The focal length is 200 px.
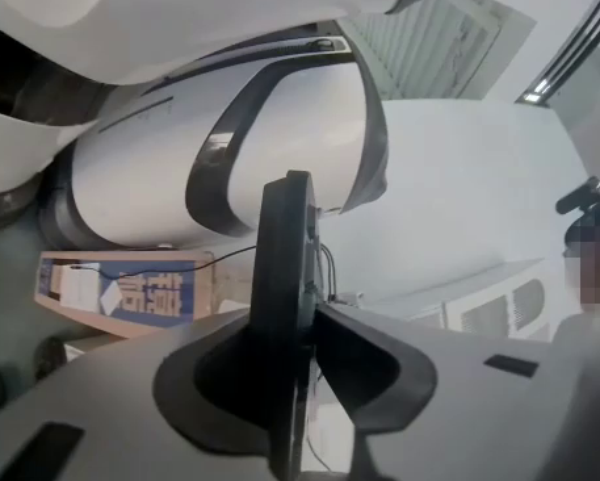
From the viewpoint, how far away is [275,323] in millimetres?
80

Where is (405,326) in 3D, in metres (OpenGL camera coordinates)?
(0.042, -0.036, -0.074)

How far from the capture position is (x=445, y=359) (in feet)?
0.167

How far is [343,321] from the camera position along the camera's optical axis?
0.276 feet

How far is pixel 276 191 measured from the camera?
9.8cm

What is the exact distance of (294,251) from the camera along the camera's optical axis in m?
0.091

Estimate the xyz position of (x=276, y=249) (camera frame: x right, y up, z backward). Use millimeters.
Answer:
(-11, -4, -92)

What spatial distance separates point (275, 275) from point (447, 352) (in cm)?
7.1

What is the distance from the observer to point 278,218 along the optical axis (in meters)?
0.095

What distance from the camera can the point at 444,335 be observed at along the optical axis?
6.2cm

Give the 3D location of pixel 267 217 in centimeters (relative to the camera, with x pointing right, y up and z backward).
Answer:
(-1.6, 1.1, -9.6)

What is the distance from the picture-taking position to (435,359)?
0.172ft

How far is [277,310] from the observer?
0.081 m
